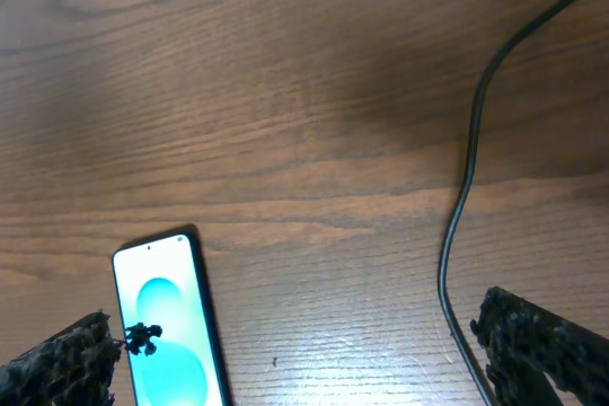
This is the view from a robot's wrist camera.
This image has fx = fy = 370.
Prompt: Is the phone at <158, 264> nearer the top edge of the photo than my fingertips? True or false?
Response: True

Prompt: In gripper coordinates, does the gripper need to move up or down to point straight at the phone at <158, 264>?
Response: Down

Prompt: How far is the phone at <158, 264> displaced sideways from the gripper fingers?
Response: Left: 9.2 cm

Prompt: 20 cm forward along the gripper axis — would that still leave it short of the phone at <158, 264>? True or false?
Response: False

